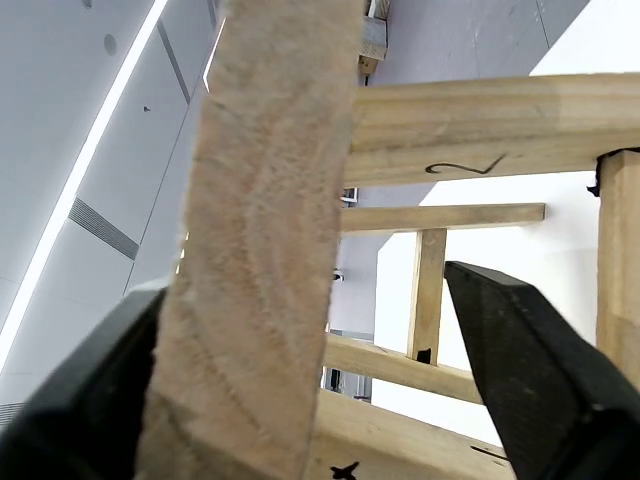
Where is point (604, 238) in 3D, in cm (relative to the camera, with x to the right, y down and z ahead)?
(9.8, -0.6, 10.8)

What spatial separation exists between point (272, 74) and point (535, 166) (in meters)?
0.098

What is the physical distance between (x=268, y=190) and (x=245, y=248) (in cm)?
1.3

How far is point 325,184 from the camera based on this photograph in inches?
2.64

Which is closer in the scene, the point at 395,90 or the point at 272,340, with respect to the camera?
the point at 272,340

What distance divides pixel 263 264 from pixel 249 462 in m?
0.040

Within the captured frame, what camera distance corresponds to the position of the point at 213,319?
6.1cm

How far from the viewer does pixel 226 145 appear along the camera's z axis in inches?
2.53

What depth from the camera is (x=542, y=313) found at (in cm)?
6.3

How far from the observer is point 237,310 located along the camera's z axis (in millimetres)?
62

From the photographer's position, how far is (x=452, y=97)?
8.8 cm

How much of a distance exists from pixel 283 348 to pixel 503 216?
253mm

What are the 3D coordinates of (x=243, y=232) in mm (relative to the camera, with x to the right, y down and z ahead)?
(-18, -5, 64)

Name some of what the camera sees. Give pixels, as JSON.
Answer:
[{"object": "crossbar", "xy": [440, 214]}]

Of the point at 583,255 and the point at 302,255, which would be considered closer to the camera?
the point at 302,255

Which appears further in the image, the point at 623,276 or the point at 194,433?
the point at 623,276

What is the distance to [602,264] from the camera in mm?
109

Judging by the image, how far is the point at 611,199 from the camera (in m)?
0.105
